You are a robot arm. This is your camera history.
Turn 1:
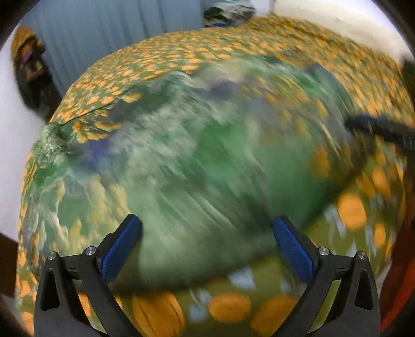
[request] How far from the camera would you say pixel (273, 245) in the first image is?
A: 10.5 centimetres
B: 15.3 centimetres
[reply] A: 10.5 centimetres
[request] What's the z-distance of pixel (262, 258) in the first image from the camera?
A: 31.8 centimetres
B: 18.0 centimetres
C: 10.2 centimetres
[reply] C: 10.2 centimetres
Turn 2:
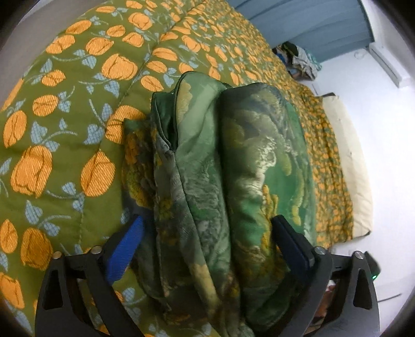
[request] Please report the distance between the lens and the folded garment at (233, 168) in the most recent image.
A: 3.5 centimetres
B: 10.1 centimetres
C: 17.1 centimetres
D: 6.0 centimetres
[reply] B: 10.1 centimetres
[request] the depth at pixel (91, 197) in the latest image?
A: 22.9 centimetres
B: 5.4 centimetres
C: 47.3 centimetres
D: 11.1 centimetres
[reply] D: 11.1 centimetres
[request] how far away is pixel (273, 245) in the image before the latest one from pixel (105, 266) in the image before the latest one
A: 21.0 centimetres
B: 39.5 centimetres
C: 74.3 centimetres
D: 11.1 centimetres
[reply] D: 11.1 centimetres
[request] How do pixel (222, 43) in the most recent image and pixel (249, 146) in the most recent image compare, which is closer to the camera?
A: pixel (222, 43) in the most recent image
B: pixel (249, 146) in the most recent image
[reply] B: pixel (249, 146) in the most recent image
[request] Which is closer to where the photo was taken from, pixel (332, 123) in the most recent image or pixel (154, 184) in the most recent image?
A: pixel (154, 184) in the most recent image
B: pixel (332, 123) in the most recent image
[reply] A: pixel (154, 184) in the most recent image
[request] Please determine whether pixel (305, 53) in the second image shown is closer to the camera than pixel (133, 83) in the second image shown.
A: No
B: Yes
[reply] A: No
